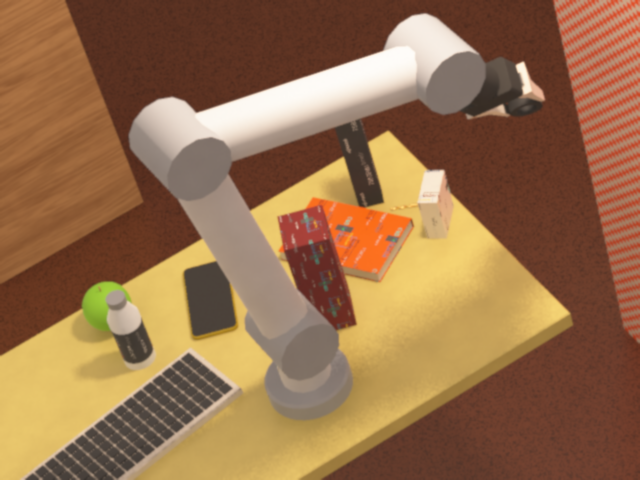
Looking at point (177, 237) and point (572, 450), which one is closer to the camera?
point (572, 450)

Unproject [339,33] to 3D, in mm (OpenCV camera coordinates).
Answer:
(42, -445, 5664)

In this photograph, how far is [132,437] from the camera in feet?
12.886

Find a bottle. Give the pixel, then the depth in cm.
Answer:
[129,332], 398.4 cm

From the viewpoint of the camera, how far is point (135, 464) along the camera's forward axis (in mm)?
3893

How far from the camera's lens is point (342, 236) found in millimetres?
4114

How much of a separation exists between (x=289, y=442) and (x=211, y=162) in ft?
1.821

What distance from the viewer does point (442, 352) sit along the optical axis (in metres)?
3.928

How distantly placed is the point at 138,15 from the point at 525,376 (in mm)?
1467

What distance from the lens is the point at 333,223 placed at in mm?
4139

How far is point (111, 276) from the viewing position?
17.411 ft

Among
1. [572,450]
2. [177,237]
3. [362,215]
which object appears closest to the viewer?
[362,215]

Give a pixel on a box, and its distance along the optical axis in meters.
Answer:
[317, 265], 3.905 meters

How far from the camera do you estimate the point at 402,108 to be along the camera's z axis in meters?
5.456

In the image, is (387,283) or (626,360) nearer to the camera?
(387,283)

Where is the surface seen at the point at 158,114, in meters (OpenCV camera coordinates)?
(-0.216, -0.168, 3.519)

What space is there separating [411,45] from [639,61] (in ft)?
2.162

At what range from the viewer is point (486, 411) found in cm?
484.0

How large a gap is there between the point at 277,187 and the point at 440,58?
6.061 ft
